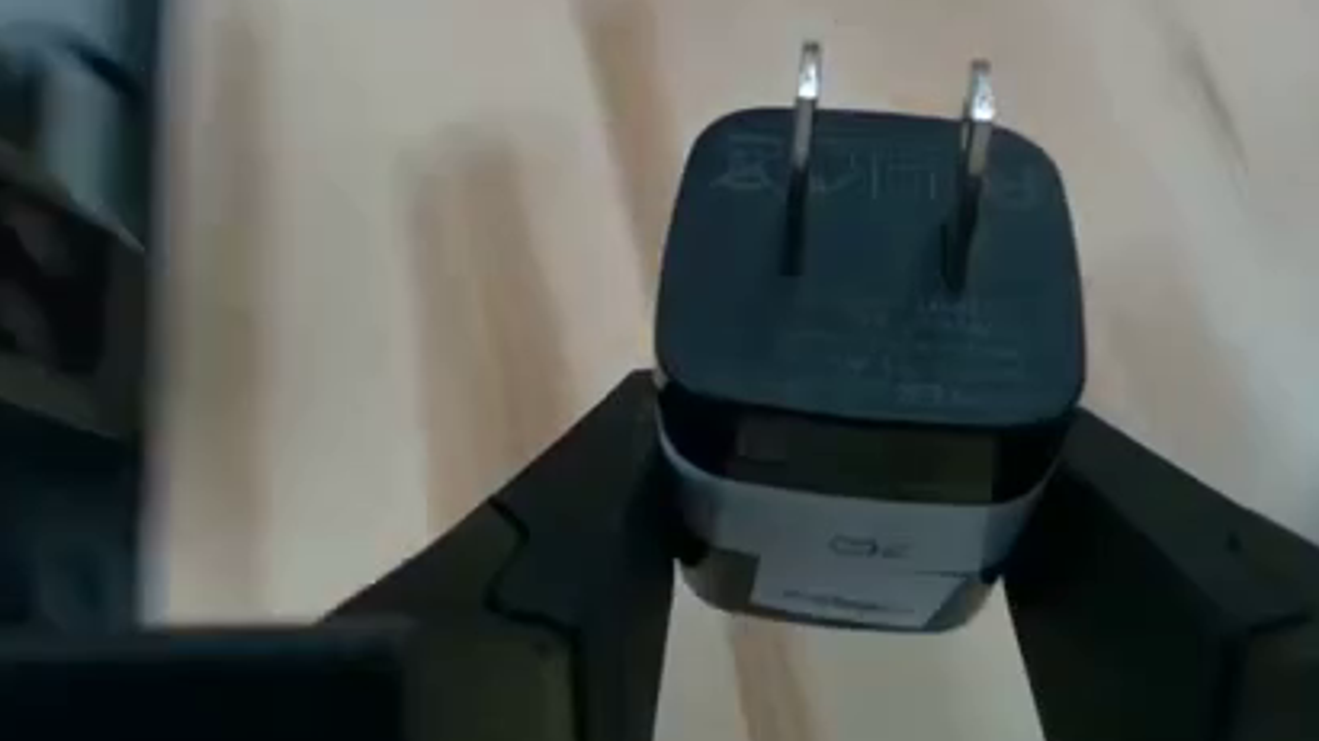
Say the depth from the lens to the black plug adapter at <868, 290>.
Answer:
About 77 millimetres.
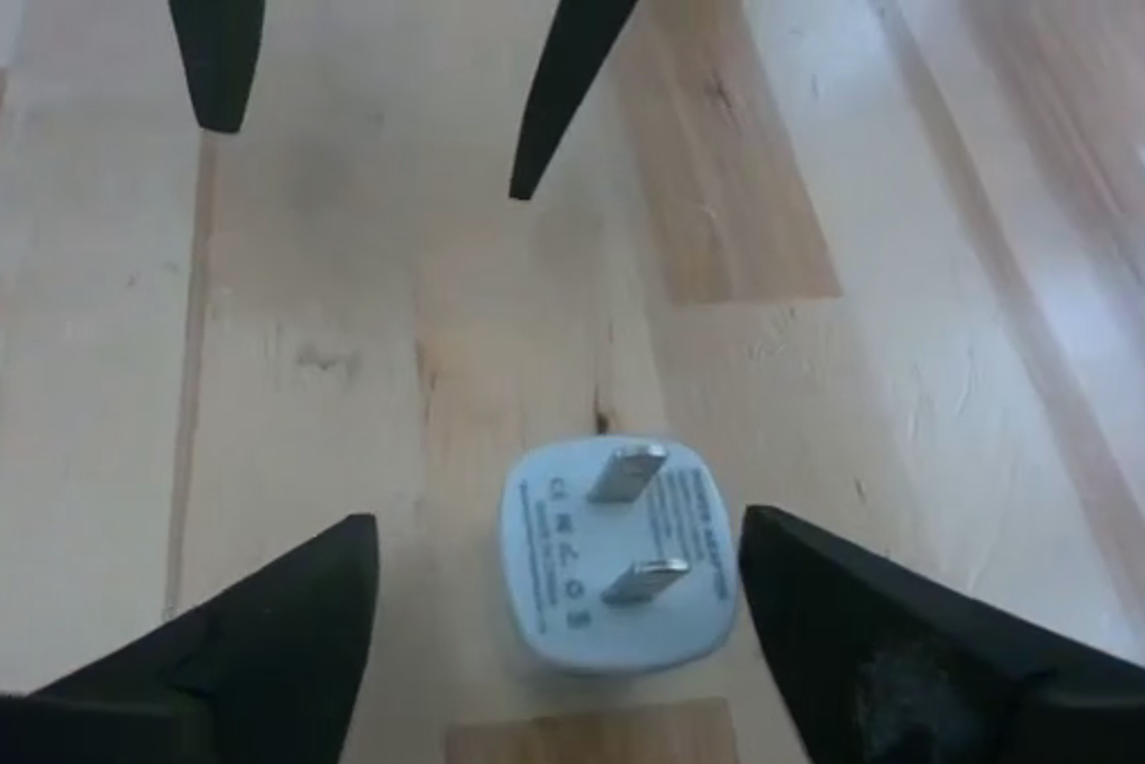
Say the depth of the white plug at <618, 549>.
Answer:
About 92 millimetres.
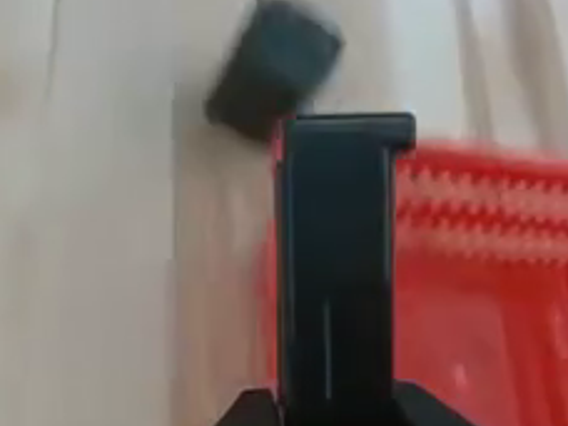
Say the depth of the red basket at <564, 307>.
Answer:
About 306 millimetres.
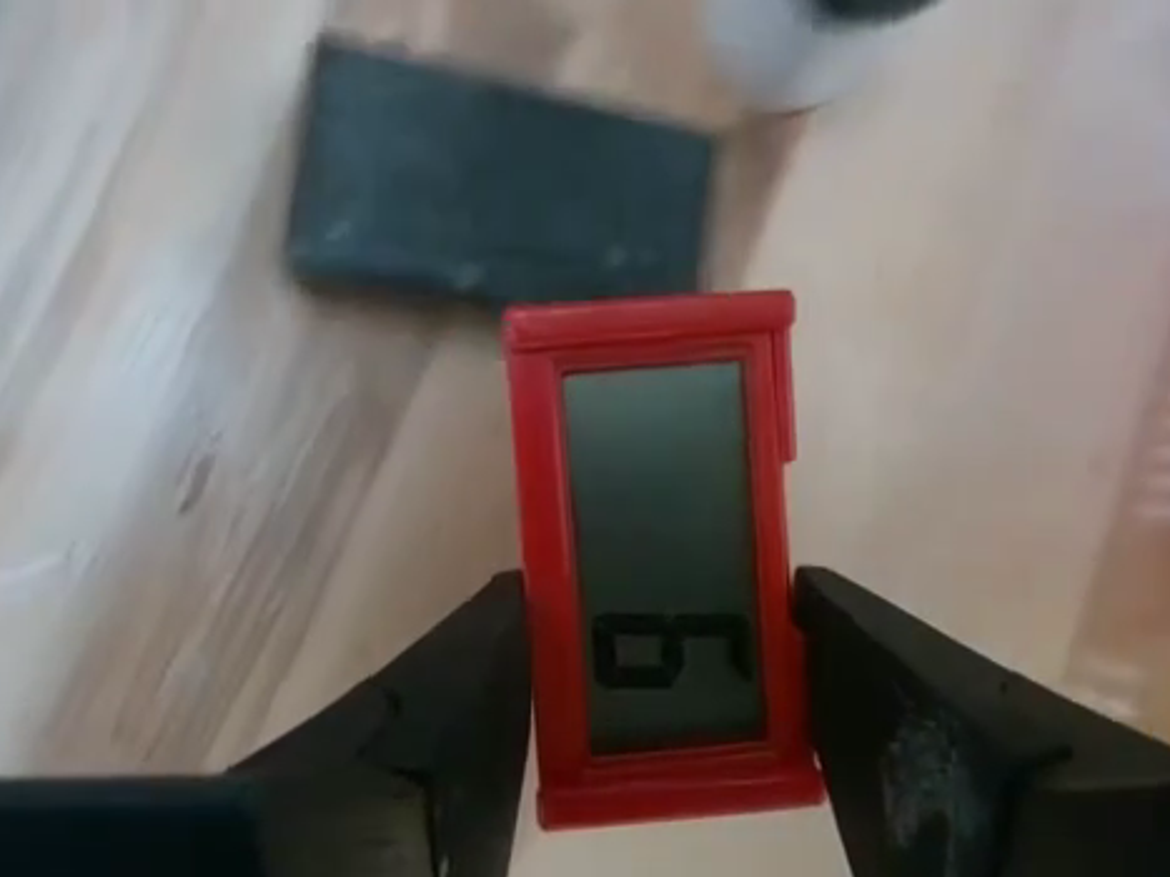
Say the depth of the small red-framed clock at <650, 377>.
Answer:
About 97 millimetres.
